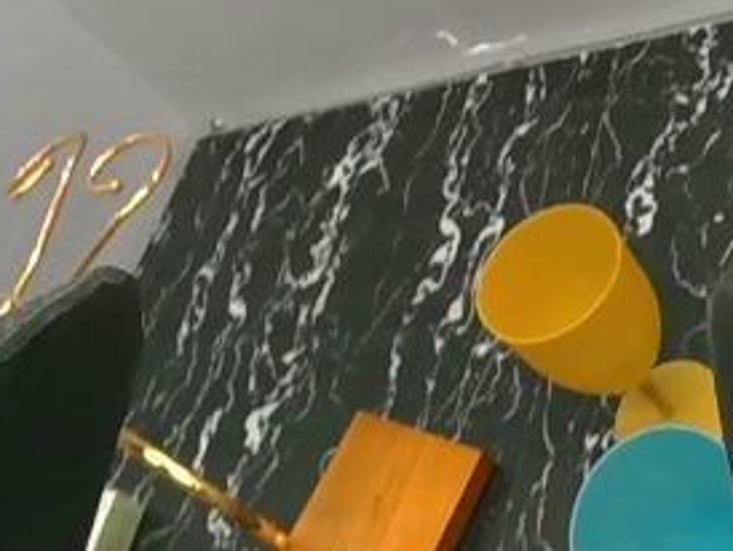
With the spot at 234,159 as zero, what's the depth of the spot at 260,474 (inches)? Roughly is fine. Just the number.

-11

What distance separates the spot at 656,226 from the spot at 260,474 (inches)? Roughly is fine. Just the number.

14

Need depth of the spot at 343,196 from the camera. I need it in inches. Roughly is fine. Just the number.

38

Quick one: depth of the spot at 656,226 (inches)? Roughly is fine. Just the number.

29

